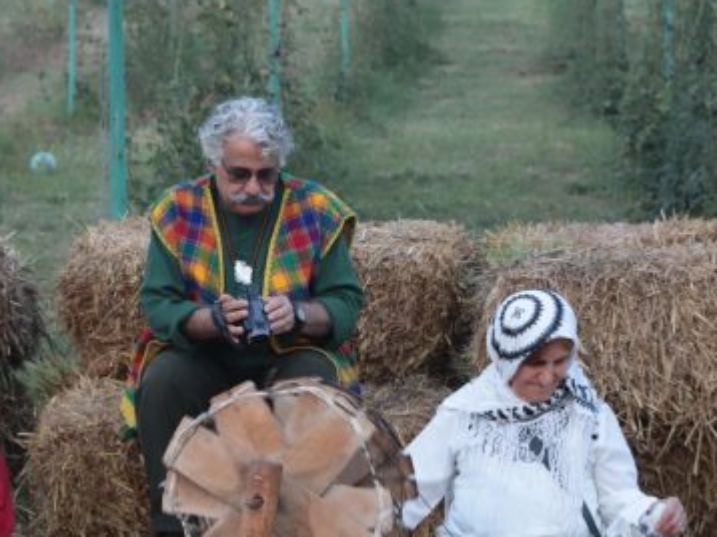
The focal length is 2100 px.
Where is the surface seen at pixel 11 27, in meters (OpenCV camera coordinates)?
(-3.19, -2.22, 19.09)

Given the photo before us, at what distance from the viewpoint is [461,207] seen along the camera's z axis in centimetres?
1303

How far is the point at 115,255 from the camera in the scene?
294 inches

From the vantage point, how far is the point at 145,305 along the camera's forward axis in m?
6.42

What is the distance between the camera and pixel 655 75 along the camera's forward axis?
11.4 m

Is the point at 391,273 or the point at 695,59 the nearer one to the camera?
the point at 391,273

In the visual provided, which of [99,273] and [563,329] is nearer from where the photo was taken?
[563,329]

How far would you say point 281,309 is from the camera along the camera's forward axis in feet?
20.3

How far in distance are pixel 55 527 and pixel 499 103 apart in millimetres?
11587

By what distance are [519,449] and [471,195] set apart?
7.94 metres

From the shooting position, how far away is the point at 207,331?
247 inches

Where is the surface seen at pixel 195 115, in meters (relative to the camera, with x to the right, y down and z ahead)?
(-0.82, -0.77, 10.47)

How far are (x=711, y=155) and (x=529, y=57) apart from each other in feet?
35.4

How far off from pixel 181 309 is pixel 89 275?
1.25 m

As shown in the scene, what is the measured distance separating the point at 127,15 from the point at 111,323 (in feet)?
14.9

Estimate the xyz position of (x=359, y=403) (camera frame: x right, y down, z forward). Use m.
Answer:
(0.00, 0.34, 5.28)

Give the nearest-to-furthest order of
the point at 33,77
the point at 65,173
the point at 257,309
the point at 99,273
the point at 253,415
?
the point at 253,415
the point at 257,309
the point at 99,273
the point at 65,173
the point at 33,77

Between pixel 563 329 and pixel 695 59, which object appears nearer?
pixel 563 329

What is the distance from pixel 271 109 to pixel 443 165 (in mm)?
8309

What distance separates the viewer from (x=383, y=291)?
24.0ft

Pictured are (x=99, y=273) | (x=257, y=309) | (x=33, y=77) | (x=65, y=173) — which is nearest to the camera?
(x=257, y=309)

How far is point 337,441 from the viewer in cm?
515

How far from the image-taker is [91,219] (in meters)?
12.6
